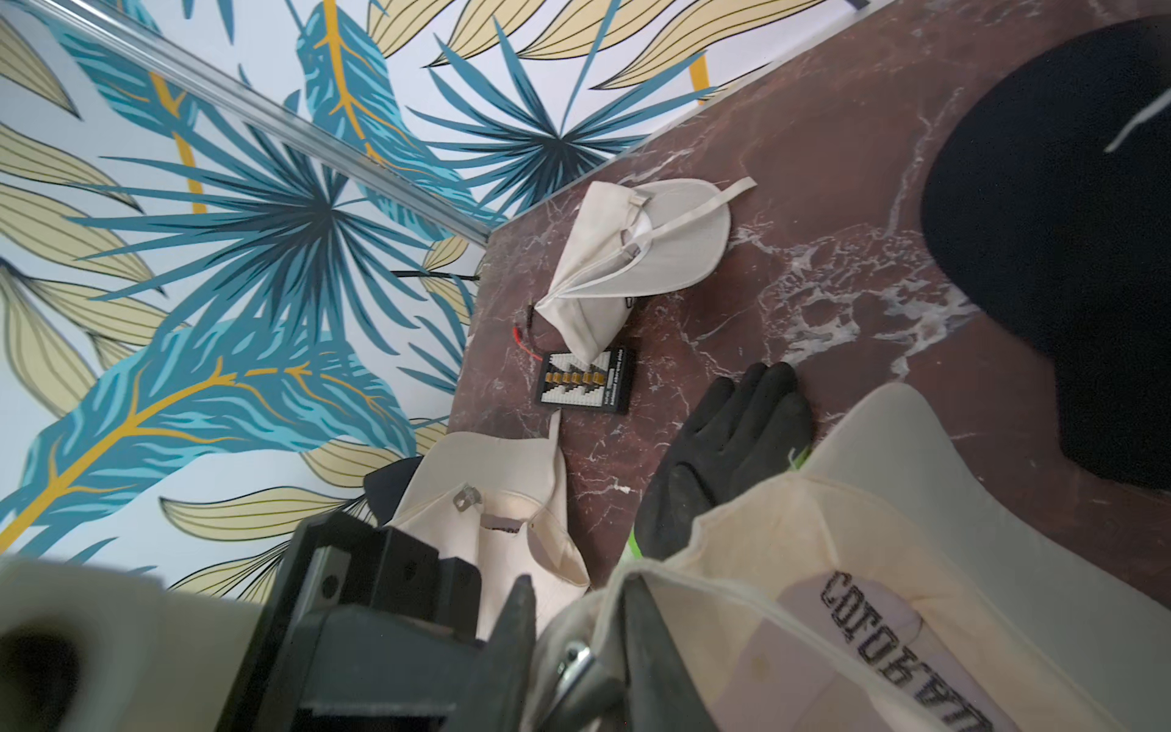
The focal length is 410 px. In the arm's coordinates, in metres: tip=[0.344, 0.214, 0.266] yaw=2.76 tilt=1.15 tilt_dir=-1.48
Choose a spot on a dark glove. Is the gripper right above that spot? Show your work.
Dark glove: at (723, 444)
Spot straight below the gripper: (578, 594)
Offset right in the image ≈ -0.070 m (measured in the arm's xy plane; from this camera angle, the point appears right of the landing spot)
Offset up in the image ≈ 0.099 m
Image right, in the arm's axes = (cos(yaw), sin(yaw)) = (cos(2.76), sin(2.76)) = (-0.928, 0.372)
Image up, in the arm's axes = (-sin(yaw), cos(yaw)) = (-0.372, -0.928)
Move = offset right × image right + offset up × image up = -0.070 × (-0.928, 0.372) + 0.099 × (-0.372, -0.928) = (0.028, -0.118) m
Goal = tip + move = (0.344, 0.214) + (0.028, -0.118) = (0.372, 0.096) m
Distance to move = √(0.028² + (-0.118)²) = 0.121 m
Lined up (within 0.02 m)? 0.121 ≥ 0.02, so no
